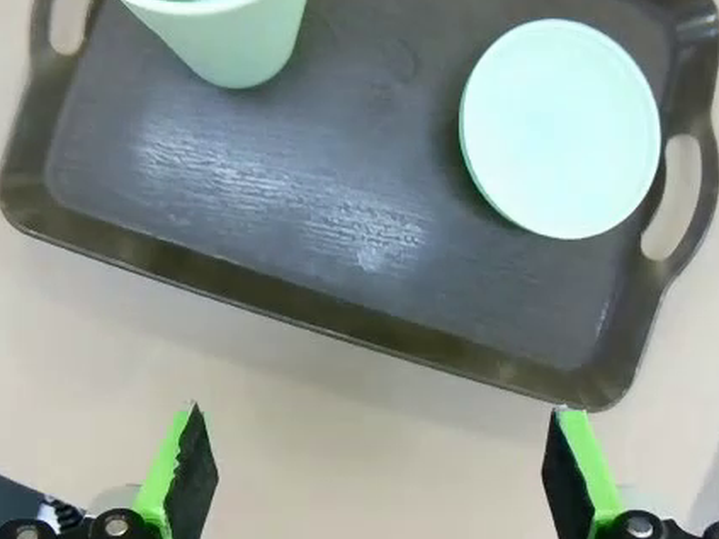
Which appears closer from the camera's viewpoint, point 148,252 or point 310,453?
point 148,252

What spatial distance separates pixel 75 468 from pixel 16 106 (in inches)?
8.82

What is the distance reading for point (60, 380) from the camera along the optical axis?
34.0 cm

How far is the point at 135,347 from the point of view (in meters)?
0.343

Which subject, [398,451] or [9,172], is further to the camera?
[398,451]

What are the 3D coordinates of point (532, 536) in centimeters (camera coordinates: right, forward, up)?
(11.7, 38.1, -18.1)

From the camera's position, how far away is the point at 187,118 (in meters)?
0.330

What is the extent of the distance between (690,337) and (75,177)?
409 mm

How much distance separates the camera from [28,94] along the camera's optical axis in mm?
298

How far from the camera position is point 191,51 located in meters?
0.238

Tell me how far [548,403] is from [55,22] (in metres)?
0.387

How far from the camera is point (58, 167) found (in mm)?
326

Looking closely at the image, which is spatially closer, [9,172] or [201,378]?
[9,172]

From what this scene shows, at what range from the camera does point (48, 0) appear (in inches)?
11.54

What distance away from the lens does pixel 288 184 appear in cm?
33.9

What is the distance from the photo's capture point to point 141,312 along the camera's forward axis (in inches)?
13.46

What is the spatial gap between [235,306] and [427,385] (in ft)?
0.409

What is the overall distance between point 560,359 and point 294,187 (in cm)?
19.3

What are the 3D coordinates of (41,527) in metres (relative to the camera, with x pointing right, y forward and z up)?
(-0.055, 0.091, -0.045)

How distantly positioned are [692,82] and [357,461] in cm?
32.5

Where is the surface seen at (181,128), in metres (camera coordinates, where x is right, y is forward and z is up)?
(-0.100, 0.330, 0.079)
